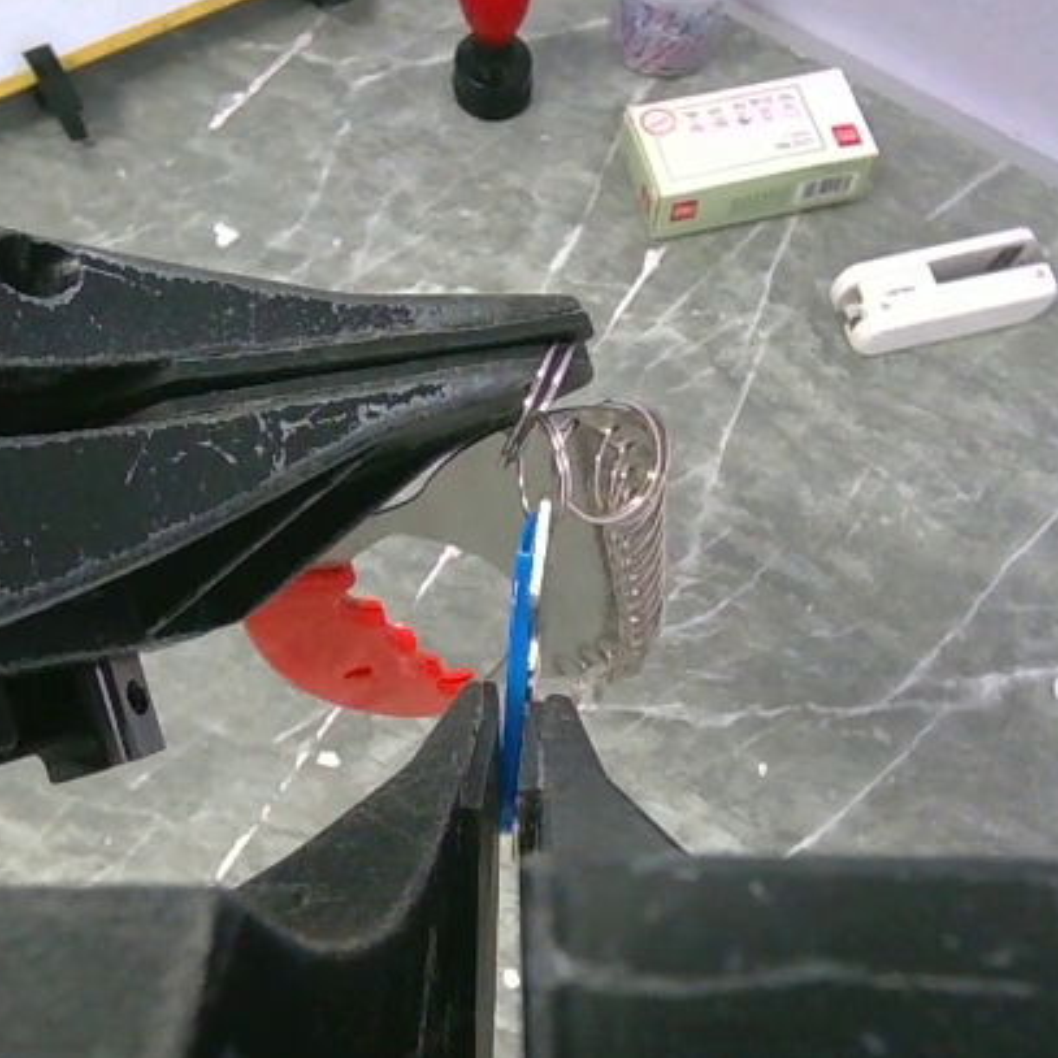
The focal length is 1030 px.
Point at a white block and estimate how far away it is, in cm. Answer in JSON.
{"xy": [944, 292], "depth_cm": 47.5}
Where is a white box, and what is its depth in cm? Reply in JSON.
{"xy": [752, 157], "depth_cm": 48.1}
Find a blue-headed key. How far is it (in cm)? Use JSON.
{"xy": [526, 625], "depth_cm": 14.7}
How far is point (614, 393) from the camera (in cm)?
47.6
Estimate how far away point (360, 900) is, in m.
0.075
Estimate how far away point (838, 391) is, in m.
0.485
